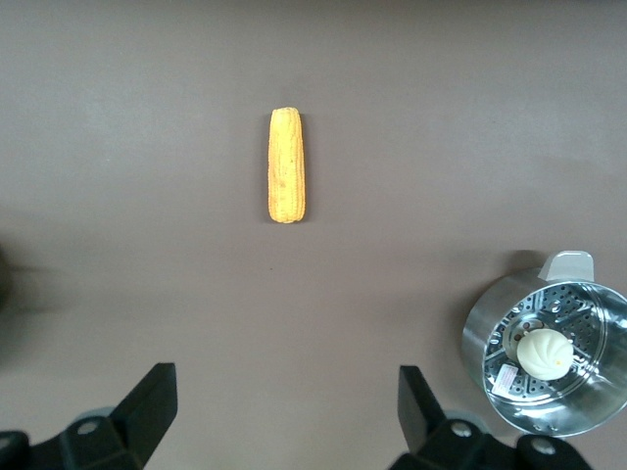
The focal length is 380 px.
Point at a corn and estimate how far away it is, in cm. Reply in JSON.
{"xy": [286, 156], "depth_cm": 50.5}
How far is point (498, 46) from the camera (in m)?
0.53
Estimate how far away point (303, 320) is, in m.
0.59
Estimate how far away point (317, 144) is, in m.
0.55
